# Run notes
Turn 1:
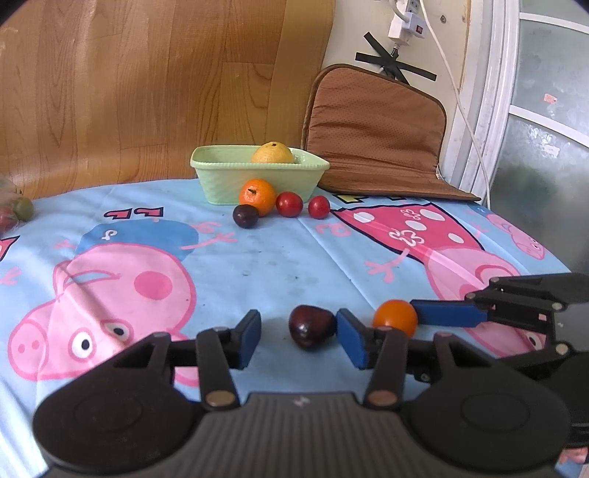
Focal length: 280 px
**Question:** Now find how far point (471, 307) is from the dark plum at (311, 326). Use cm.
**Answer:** 9.9 centimetres

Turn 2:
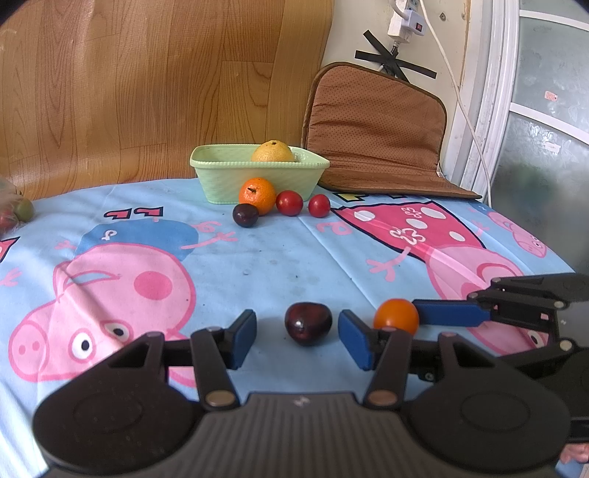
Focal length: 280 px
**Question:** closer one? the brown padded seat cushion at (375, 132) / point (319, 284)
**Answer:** Point (319, 284)

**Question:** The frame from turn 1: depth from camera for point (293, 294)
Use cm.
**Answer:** 19.5 centimetres

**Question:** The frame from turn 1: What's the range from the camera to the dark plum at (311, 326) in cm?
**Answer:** 14.5 centimetres

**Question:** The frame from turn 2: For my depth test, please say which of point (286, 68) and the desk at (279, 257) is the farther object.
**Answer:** Point (286, 68)

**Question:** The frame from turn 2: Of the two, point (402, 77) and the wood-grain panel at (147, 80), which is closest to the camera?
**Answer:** The wood-grain panel at (147, 80)

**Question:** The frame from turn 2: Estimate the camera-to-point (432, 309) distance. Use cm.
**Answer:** 16.4 centimetres

